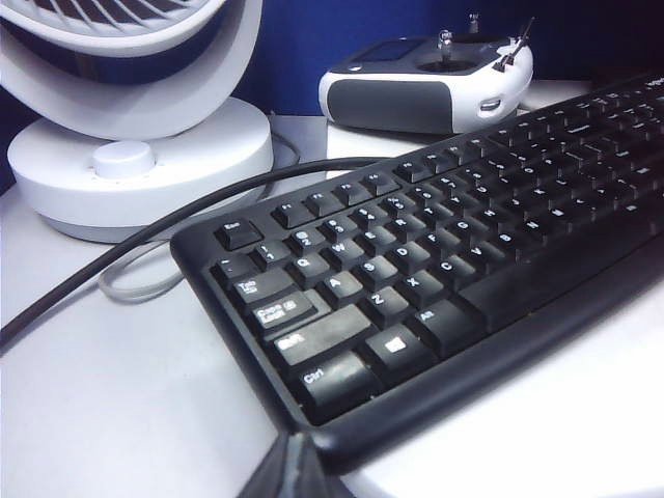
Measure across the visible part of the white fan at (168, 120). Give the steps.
True size ≈ 18.4 cm
Edge pixels: (37, 120), (267, 120)
Size in the image = 267 - 37 = 230 px
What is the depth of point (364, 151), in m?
0.361
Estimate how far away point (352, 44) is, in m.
0.506
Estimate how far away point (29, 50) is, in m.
0.336
